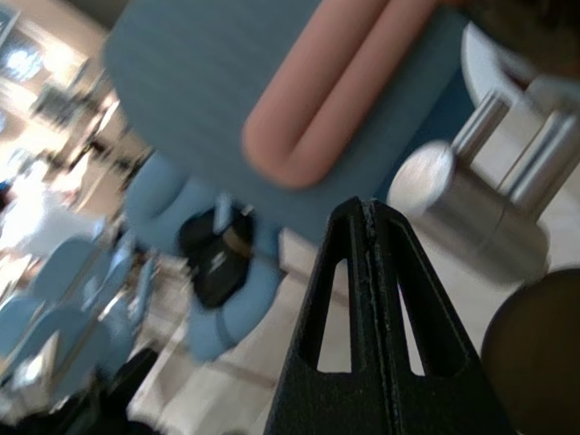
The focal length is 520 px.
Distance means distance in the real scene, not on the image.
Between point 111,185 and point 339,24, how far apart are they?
14.750ft

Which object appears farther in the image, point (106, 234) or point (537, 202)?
point (106, 234)

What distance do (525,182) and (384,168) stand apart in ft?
3.66

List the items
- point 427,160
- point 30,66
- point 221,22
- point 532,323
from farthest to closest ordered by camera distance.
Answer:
1. point 30,66
2. point 221,22
3. point 532,323
4. point 427,160

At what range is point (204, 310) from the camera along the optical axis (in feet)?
5.88

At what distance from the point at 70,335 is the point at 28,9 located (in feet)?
12.88

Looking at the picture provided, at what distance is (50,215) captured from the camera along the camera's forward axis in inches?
137.07

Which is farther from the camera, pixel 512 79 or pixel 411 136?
pixel 411 136

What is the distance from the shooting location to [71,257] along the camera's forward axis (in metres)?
3.17

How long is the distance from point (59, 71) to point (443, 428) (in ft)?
18.97

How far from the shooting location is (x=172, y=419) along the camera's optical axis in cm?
272.6

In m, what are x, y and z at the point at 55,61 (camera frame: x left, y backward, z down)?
(2.260, -5.176, -1.507)

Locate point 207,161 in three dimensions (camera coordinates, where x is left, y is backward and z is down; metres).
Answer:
(0.182, -1.169, -0.123)

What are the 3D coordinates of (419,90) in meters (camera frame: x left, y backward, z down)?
(-0.311, -1.238, -0.305)

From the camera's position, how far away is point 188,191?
188.9cm

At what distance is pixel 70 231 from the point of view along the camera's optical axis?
3.55 metres

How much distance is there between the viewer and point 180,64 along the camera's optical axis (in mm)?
1107

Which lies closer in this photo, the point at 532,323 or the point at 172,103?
the point at 532,323

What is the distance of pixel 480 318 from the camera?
0.44m

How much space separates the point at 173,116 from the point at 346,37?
0.41 meters

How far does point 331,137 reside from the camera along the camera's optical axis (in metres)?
1.18

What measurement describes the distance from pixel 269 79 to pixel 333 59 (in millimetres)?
149

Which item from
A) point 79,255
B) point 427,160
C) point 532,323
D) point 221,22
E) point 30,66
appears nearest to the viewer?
point 427,160
